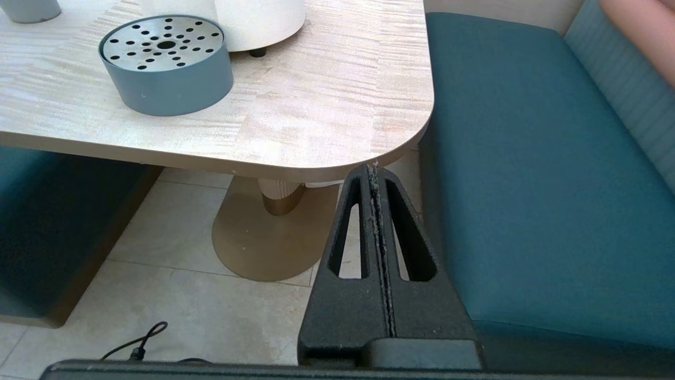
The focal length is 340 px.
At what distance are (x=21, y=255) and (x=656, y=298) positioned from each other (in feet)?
4.071

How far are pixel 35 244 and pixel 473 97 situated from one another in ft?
3.683

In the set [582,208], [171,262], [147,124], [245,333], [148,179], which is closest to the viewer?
[147,124]

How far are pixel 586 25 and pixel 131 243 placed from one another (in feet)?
5.358

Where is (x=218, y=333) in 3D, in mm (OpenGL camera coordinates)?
(-318, -377, -906)

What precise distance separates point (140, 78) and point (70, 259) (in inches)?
33.03

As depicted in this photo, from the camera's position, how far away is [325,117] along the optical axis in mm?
338

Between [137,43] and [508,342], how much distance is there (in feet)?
2.288

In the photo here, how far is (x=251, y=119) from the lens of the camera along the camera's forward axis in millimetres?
336

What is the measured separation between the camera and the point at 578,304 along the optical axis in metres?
0.542

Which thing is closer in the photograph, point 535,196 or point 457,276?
point 457,276

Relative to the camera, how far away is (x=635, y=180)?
2.350 feet

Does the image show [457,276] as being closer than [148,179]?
Yes

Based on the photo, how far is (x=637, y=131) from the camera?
2.786 ft

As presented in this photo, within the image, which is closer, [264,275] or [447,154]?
[447,154]

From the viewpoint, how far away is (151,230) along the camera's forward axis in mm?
1111

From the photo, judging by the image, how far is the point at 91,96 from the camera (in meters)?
0.344

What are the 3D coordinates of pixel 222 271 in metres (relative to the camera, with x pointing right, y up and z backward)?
(-0.345, -0.236, -1.016)

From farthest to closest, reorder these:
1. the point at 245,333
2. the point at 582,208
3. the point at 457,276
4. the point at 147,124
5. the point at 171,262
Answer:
the point at 171,262
the point at 245,333
the point at 582,208
the point at 457,276
the point at 147,124

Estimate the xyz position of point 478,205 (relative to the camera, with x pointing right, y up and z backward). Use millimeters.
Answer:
(275, -24, -654)

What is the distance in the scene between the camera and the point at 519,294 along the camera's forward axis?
544 mm

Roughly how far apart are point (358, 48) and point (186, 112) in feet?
0.743

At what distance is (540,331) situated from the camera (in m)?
0.539
